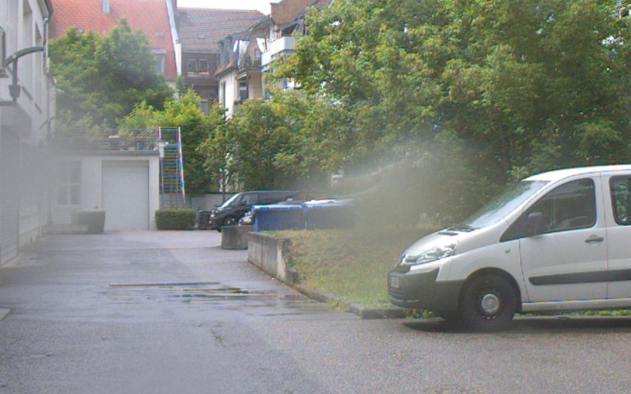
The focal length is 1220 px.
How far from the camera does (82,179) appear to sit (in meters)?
64.6

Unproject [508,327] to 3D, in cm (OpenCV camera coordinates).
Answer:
(226, 145, 1420)

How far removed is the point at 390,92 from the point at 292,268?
3.61 m

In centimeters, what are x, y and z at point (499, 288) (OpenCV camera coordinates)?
(217, 103, 1434)

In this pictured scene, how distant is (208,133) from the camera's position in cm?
7732

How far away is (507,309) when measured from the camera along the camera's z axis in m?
14.3

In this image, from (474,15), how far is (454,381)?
1550 centimetres

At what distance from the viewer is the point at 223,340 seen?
13092mm

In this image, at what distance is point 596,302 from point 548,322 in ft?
2.10

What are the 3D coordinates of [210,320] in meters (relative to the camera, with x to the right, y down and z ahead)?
(-1.29, 1.46, 15.22)

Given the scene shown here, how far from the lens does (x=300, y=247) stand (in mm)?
23713

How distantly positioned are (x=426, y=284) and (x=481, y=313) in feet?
2.39

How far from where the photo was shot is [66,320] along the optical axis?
15218 millimetres

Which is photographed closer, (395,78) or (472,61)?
(395,78)

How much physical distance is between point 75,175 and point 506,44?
4633cm

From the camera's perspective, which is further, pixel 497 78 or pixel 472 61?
pixel 472 61

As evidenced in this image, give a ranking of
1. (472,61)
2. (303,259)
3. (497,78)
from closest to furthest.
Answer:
1. (497,78)
2. (303,259)
3. (472,61)

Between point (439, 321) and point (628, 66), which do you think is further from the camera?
point (628, 66)

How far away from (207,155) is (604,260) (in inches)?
2295

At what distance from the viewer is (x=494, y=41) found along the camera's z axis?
21.3m

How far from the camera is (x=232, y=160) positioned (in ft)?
235

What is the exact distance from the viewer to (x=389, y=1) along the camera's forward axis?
28343mm

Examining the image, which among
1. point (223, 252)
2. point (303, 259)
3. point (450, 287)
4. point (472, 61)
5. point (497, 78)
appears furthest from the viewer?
point (223, 252)
